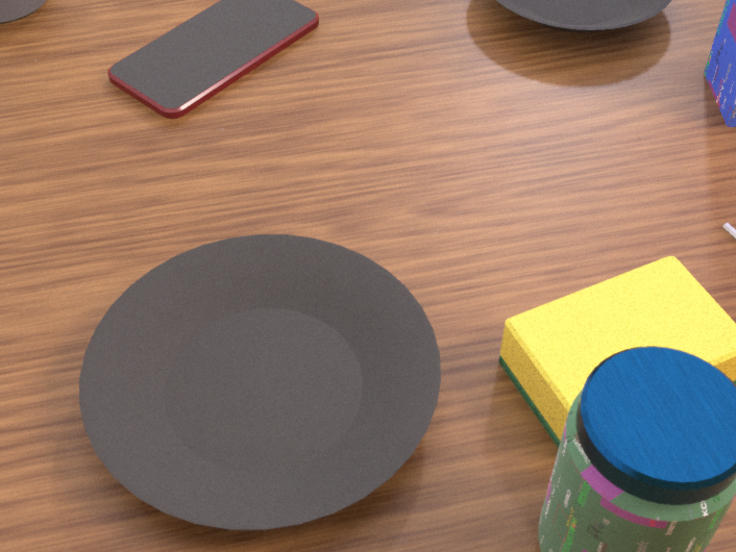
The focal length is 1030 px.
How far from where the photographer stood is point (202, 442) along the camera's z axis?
495 mm

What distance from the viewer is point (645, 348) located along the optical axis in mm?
401

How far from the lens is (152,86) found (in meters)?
0.66

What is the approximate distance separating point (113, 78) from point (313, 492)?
1.106 feet

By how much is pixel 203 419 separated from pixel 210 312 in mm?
65

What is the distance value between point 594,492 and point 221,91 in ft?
1.30

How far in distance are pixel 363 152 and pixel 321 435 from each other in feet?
0.68

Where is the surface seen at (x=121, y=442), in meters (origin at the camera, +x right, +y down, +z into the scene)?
(-0.115, 0.078, 0.480)

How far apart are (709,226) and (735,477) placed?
0.823 ft

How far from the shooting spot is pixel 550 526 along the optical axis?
0.43 metres

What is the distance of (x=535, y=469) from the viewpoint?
0.49 m

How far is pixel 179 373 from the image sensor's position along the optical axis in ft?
1.71

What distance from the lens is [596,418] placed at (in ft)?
1.25

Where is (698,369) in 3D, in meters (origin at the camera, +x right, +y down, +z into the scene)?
(0.126, 0.036, 0.394)

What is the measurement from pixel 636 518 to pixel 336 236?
265mm

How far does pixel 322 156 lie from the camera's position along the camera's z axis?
2.076ft

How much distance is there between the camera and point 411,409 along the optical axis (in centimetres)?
49.2

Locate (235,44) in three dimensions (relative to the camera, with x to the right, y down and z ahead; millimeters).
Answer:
(-90, -156, 693)
